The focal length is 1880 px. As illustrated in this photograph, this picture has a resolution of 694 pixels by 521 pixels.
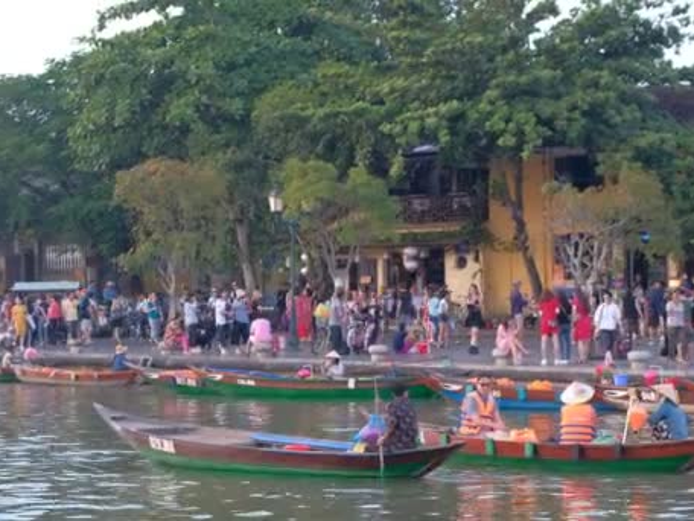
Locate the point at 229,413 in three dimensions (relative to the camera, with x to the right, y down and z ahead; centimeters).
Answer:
(-230, 298, 3667)

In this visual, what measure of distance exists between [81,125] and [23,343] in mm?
7496

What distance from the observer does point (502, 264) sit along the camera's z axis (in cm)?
5566

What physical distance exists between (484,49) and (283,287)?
13.1m

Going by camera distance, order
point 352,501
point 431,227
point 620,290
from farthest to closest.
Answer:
1. point 431,227
2. point 620,290
3. point 352,501

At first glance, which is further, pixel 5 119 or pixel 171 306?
pixel 5 119

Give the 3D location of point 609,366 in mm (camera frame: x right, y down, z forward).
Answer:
(5122, 2064, 36721)

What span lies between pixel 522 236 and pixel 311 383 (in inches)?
580

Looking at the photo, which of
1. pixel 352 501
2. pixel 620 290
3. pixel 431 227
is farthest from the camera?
pixel 431 227

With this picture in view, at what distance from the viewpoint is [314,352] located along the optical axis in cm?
4490

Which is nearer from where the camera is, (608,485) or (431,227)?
(608,485)

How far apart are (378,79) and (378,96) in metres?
0.88

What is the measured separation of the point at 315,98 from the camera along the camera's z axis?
5115 cm

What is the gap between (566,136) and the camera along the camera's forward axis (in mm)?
47600

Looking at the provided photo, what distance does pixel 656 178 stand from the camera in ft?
150

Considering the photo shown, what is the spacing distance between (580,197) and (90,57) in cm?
1686

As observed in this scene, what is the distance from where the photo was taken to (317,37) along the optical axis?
2175 inches

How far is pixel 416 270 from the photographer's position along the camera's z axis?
185 feet

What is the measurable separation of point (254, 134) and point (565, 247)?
402 inches

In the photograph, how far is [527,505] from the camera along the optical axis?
24.0 meters

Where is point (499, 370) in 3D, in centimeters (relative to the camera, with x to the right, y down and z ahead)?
(309, 223, 3805)

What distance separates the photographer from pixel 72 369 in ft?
147

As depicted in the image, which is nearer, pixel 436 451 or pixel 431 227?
pixel 436 451
